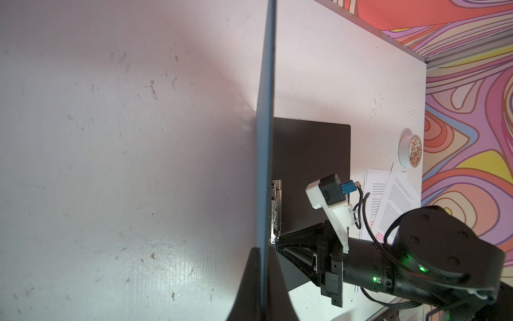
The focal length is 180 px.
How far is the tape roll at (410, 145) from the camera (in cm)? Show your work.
True size ≈ 8.9 cm
Edge pixels: (410, 135), (410, 167)
Size in the image = 167 - 135 = 32 px
Distance from the camera = focal length * true size / size in the image = 180 * 8.9 / 32 = 50.1 cm
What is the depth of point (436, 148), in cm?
63.3
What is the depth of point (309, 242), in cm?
26.6
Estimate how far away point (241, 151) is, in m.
0.288
